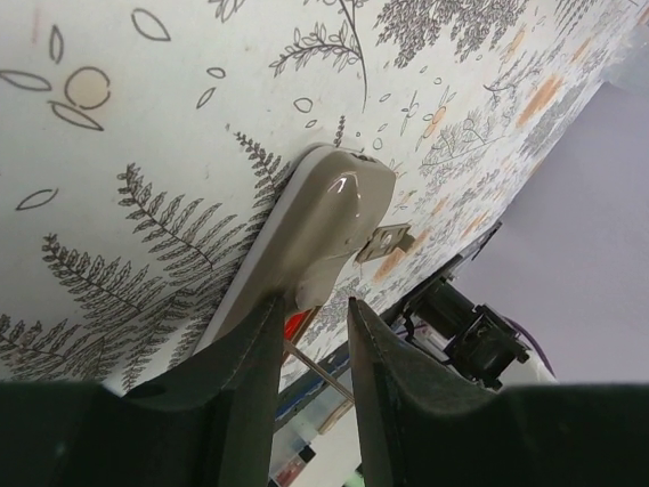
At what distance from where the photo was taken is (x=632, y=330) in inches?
29.12

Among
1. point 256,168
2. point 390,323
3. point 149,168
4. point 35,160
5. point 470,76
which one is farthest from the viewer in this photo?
point 390,323

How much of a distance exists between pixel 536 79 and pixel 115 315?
0.305 m

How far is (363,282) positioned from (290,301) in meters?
0.152

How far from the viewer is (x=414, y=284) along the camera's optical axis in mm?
510

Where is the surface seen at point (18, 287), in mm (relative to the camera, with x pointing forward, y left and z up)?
(85, 59, -9)

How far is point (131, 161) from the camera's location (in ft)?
0.283

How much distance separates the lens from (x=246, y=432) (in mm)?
77

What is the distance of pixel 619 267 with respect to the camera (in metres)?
0.724

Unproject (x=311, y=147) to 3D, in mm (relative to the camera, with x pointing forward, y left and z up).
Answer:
(136, 4, 29)

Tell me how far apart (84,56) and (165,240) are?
0.169ft

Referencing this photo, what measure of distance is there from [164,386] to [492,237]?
0.829 metres

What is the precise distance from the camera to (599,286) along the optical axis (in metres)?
0.751

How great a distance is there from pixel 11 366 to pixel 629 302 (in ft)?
2.807

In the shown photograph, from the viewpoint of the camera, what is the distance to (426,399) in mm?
67

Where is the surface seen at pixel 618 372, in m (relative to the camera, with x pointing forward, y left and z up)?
(0.772, -0.512, -0.224)

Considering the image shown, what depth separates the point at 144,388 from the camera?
0.074 m

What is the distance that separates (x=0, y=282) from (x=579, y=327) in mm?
885

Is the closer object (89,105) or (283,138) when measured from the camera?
(89,105)

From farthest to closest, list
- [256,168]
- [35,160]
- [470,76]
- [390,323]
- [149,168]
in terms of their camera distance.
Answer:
[390,323], [470,76], [256,168], [149,168], [35,160]

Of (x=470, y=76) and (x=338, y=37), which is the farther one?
(x=470, y=76)

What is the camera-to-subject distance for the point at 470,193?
0.394m

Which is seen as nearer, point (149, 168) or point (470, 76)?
point (149, 168)
